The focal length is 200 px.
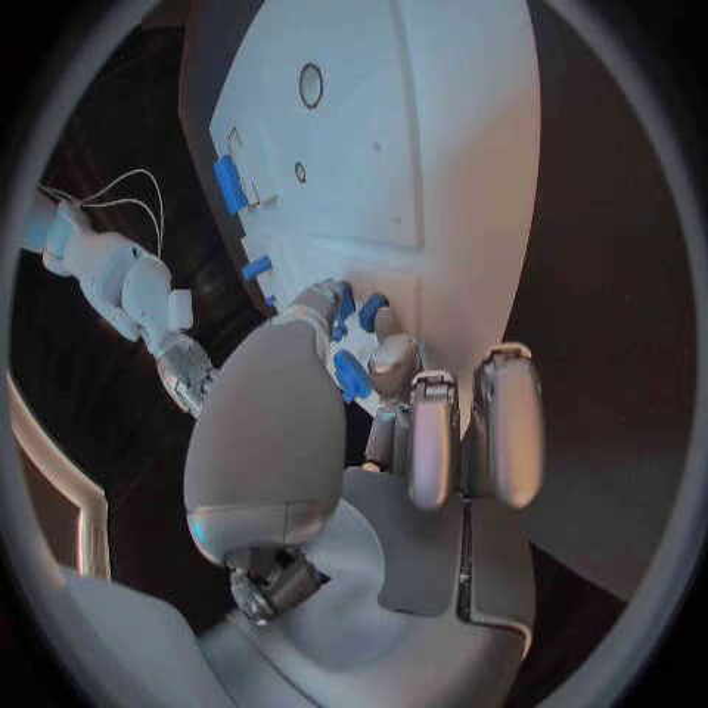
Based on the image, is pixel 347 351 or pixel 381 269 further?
pixel 347 351

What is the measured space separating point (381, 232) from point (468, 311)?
0.195 ft

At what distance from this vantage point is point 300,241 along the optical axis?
0.575 ft

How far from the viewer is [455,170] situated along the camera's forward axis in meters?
0.064

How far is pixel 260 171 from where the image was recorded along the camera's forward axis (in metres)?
0.148

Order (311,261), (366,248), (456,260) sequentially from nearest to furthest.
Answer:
1. (456,260)
2. (366,248)
3. (311,261)

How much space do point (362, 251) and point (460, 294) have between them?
0.067 metres

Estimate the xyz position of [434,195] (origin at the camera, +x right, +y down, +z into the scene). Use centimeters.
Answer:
(3.6, -5.8, 7.6)

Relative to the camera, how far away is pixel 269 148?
13.1 cm

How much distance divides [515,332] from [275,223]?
23.4 cm

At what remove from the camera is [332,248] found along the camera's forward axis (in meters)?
0.147

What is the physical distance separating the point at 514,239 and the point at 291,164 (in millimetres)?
153

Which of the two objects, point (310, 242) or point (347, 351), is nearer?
point (310, 242)

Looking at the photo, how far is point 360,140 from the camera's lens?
0.256 ft

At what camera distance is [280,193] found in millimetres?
158

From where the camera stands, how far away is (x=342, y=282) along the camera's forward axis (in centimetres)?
15.0

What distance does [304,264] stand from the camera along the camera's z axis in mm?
194

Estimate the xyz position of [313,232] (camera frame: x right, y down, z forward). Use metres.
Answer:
(-0.034, -0.079, 0.149)

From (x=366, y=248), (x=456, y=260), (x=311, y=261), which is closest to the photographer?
(x=456, y=260)

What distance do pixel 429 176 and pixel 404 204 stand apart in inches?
0.67

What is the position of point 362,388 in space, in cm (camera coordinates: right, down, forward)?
(0.8, 3.4, 24.1)

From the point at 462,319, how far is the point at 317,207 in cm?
11.4
